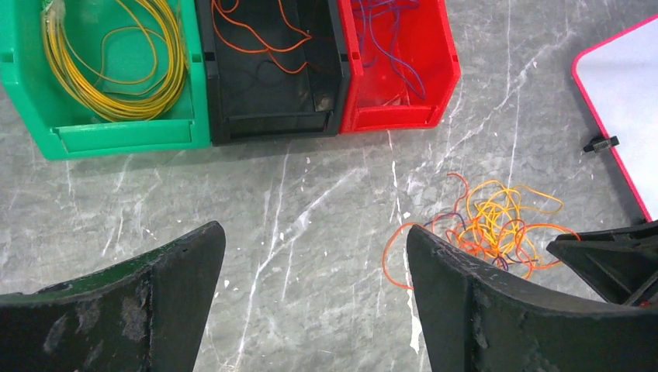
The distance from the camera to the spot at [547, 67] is 49.3 centimeters.
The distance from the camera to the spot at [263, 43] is 34.6 centimeters.
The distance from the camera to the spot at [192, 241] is 11.4 centimeters.
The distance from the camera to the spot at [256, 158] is 33.4 centimeters.
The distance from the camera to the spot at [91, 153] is 25.8 centimeters.
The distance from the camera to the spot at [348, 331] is 34.4 centimeters.
